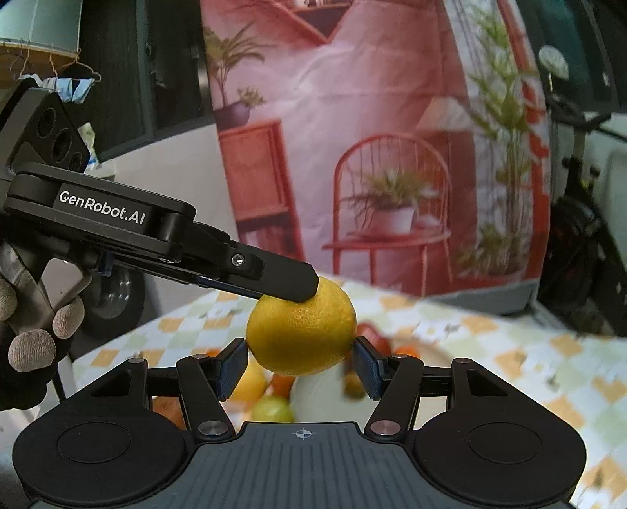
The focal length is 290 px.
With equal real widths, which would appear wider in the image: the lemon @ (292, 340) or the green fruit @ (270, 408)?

the lemon

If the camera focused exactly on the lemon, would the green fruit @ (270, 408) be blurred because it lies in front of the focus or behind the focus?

behind the focus

